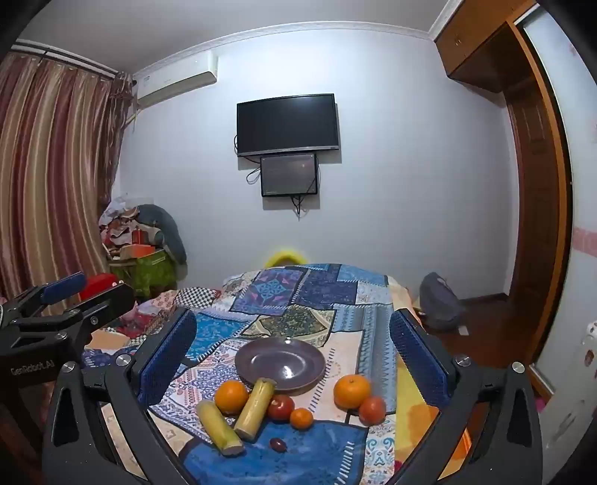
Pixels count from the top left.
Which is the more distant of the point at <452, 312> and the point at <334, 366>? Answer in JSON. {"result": "point at <452, 312>"}
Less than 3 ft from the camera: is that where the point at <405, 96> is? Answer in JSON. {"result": false}
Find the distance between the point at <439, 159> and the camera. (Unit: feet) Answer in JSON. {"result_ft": 4.6}
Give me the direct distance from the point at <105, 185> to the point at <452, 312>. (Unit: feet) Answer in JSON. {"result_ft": 10.0}
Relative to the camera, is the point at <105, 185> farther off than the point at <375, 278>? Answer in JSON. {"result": true}
